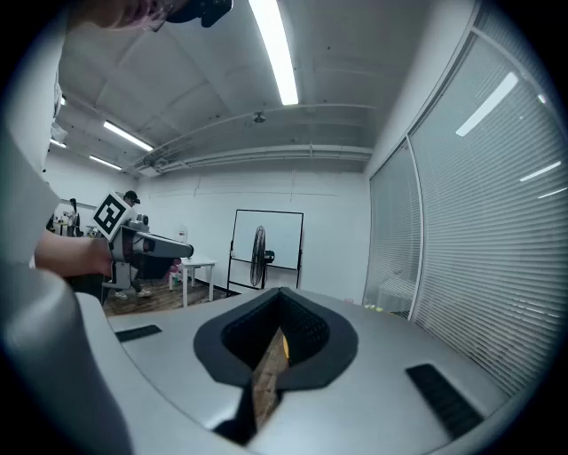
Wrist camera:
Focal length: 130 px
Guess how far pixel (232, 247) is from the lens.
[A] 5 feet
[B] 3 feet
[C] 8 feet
C
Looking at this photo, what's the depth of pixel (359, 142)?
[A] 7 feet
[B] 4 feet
A
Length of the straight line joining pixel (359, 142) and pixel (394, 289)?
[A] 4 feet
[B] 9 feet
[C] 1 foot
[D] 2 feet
B
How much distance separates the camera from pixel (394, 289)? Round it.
4 feet.
